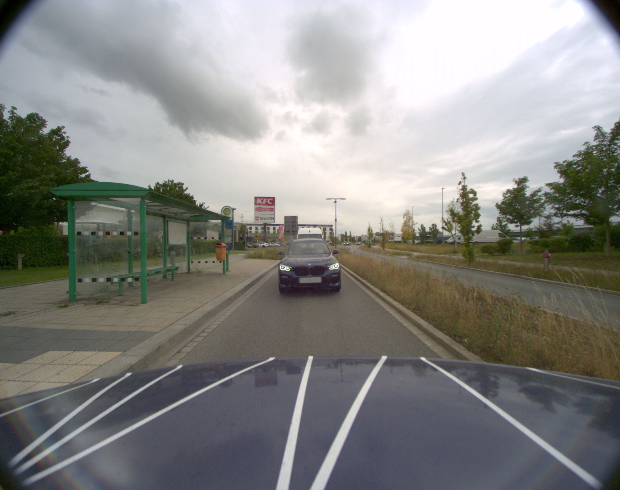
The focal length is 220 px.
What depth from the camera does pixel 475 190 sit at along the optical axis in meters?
14.2

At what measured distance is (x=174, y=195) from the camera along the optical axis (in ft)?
57.2

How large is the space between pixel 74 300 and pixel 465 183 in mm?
18779

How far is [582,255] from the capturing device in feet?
49.3

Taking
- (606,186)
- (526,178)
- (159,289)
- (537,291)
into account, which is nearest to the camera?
(159,289)

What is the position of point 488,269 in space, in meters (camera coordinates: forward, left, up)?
(11.79, -9.59, -1.18)

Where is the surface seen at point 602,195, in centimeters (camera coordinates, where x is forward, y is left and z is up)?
(1255, -1681, 300)

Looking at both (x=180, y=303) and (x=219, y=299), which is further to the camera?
(x=219, y=299)

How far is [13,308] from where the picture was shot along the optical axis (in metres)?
4.67

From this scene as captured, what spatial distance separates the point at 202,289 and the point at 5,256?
26.9 feet

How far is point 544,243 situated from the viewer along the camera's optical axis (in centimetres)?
1934

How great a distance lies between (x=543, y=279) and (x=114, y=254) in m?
21.4

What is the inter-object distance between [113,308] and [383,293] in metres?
6.54

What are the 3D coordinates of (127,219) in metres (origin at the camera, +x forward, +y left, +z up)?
(6.08, 5.13, 0.78)

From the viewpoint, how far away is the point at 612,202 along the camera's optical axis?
1190 cm

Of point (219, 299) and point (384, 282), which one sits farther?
point (384, 282)

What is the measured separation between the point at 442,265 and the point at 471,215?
3.64m

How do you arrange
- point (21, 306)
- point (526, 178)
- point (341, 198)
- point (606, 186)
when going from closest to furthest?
point (21, 306) → point (606, 186) → point (526, 178) → point (341, 198)

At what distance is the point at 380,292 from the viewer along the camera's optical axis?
6.20 metres

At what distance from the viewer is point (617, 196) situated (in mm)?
13220

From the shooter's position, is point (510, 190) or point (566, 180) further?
point (510, 190)

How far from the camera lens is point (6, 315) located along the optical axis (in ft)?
13.8

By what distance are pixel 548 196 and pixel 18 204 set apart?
2767cm
